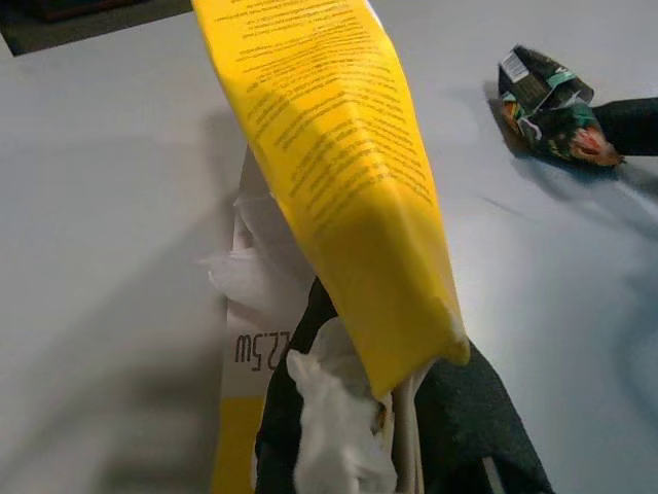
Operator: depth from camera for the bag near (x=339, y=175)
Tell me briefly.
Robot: Approximately 3 inches.
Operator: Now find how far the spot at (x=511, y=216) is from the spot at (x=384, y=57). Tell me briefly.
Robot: Approximately 5 inches.
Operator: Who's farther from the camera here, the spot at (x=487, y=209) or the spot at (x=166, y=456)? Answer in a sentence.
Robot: The spot at (x=487, y=209) is further away.
